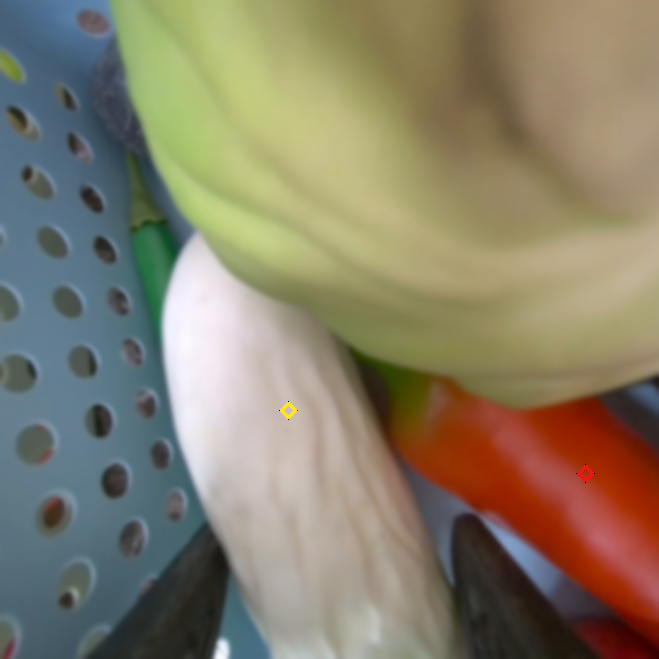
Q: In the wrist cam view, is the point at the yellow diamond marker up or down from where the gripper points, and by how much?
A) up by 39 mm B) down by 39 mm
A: A
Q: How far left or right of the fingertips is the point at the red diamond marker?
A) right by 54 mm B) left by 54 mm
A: A
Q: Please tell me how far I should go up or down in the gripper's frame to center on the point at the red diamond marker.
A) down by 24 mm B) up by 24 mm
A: B
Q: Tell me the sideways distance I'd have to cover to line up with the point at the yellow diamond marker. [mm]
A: Left by 10 mm
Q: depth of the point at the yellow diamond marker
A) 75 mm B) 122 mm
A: A
